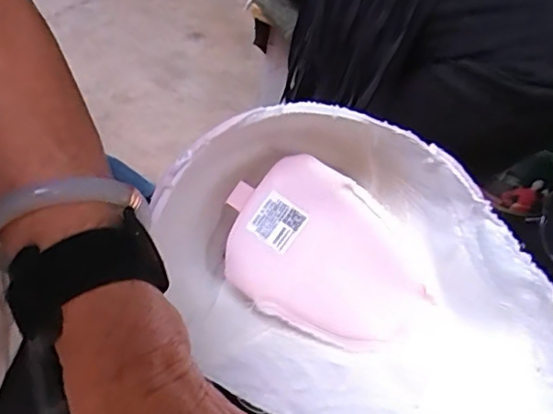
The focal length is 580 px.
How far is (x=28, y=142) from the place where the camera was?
22.2 centimetres

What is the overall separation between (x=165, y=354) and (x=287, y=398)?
0.086m

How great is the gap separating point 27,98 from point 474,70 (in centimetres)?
45.8

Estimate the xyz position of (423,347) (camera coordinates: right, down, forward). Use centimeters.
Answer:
(6.9, 6.6, 27.2)

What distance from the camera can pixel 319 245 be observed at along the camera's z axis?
1.004 ft

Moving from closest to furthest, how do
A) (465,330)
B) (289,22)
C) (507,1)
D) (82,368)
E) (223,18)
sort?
1. (82,368)
2. (465,330)
3. (507,1)
4. (289,22)
5. (223,18)

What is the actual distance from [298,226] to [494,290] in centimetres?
10.4

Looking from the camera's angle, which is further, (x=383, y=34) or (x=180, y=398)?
(x=383, y=34)

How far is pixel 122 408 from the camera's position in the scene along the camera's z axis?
19.0 centimetres

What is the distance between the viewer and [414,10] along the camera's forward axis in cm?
59.7

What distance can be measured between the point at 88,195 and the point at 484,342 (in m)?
0.185

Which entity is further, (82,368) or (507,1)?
(507,1)

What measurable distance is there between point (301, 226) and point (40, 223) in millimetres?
139

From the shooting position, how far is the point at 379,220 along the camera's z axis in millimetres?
294

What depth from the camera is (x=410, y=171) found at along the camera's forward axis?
0.281 metres

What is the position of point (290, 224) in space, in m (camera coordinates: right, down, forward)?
(0.007, 0.010, 0.309)

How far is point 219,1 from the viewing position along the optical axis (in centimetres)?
125.7

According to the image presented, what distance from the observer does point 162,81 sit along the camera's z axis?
104.9cm

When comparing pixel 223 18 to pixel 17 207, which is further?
pixel 223 18

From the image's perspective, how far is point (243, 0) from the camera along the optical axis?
1248 mm

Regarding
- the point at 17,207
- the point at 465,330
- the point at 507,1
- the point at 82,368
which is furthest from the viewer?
the point at 507,1

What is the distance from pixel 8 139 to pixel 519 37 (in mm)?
486

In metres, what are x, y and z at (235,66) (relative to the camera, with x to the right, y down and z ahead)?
(-0.076, -0.260, 1.066)
